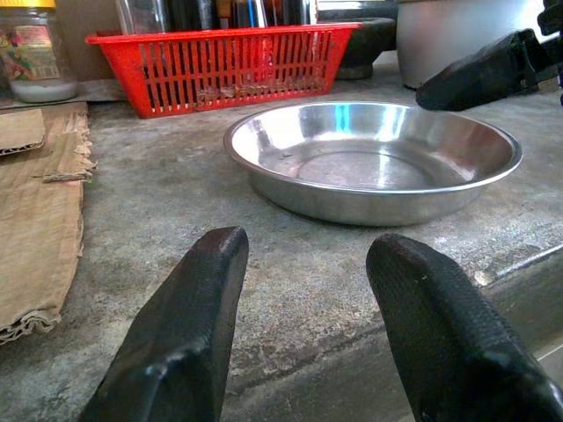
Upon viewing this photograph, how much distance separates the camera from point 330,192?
6.18 inches

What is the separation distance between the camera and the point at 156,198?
210mm

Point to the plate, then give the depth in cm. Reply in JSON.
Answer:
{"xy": [370, 158], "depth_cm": 25.2}

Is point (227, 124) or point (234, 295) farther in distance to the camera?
point (227, 124)

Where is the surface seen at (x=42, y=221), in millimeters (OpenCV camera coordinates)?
(-119, 5, 175)

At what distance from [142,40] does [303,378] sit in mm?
321

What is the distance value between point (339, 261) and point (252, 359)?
2.32 inches

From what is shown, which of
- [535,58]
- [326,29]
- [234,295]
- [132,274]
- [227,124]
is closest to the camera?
[234,295]

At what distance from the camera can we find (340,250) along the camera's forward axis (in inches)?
6.30

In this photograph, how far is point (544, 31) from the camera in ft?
0.615

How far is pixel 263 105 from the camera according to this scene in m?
0.410

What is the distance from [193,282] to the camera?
71 mm

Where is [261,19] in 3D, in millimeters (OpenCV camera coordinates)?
(-25, -214, 397)

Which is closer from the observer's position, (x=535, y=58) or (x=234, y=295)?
(x=234, y=295)

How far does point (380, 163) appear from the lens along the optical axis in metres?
0.246

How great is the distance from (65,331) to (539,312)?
0.204 metres

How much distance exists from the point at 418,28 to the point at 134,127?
13.43 inches

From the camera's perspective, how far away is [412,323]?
74mm
